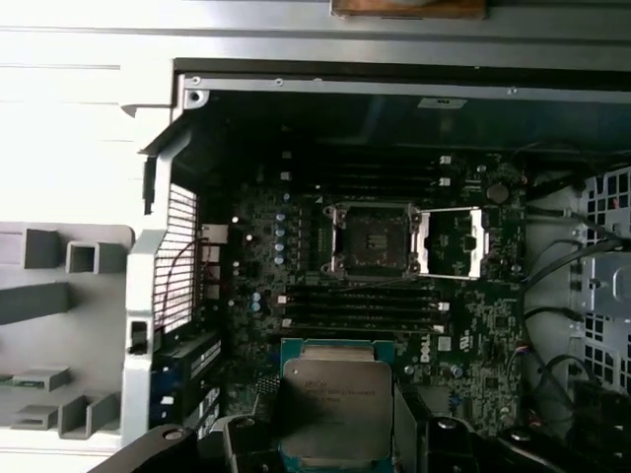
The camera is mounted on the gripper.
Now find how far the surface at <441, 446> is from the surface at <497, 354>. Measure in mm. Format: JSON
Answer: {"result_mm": 310}
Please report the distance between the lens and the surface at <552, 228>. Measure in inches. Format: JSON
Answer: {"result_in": 15.2}
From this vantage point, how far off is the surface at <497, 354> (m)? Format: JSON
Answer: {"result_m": 0.370}
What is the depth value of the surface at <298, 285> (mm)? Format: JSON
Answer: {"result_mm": 373}
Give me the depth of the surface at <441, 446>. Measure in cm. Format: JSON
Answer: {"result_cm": 9.9}
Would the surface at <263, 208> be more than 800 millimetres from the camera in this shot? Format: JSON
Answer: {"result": false}
